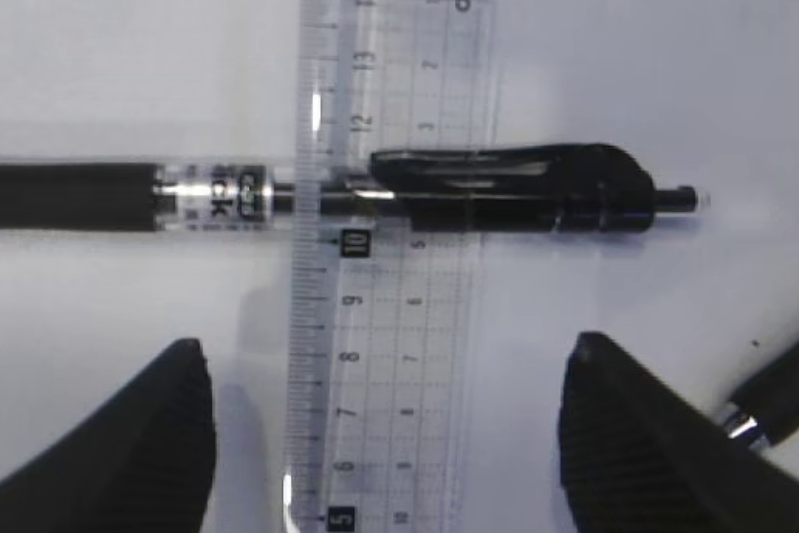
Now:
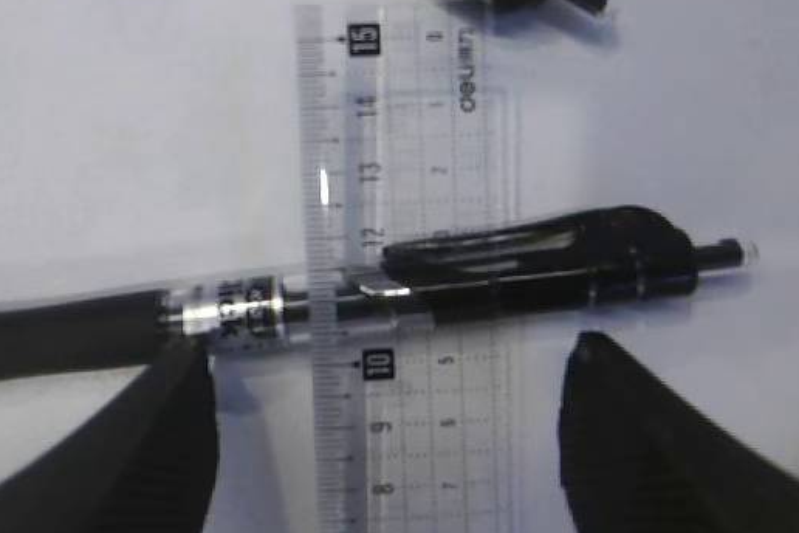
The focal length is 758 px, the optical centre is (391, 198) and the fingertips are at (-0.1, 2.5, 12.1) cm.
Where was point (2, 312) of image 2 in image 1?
out of view
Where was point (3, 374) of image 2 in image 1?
out of view
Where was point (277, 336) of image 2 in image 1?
[264, 222]
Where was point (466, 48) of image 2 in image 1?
out of view
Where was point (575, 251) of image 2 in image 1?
[548, 179]
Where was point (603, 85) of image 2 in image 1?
[588, 6]
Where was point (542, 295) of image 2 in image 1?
[512, 215]
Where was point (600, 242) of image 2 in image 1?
[571, 174]
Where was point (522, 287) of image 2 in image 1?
[494, 205]
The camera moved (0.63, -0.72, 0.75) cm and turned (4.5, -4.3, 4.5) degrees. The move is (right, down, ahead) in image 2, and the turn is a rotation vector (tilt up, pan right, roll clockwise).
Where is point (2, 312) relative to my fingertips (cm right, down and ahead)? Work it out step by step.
Same point in image 1: out of view, so can't triangulate
Estimated depth ≈ 12.1 cm
Right of the camera = (x − centre x) × depth / focal length = (2 − 391) × 12.1 / 758 = -6.2 cm
Down from the camera = (y − centre y) × depth / focal length = (312 − 198) × 12.1 / 758 = 1.8 cm
Offset = (right, down, depth) − fingertips = (-6.2, 1.8, 12.1) − (-0.1, 2.5, 12.1) = (-6.1, -0.7, 0.0) cm
Between the fingers? no
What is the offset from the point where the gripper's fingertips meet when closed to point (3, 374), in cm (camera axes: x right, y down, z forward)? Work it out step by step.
Same point in image 1: out of view, so can't triangulate
Estimated depth ≈ 12.0 cm
Right of the camera = (x − centre x) × depth / focal length = (3 − 391) × 12.0 / 758 = -6.1 cm
Down from the camera = (y − centre y) × depth / focal length = (374 − 198) × 12.0 / 758 = 2.8 cm
Offset = (right, down, depth) − fingertips = (-6.1, 2.8, 12.0) − (-0.1, 2.5, 12.1) = (-6.0, 0.3, -0.1) cm
Between the fingers? no
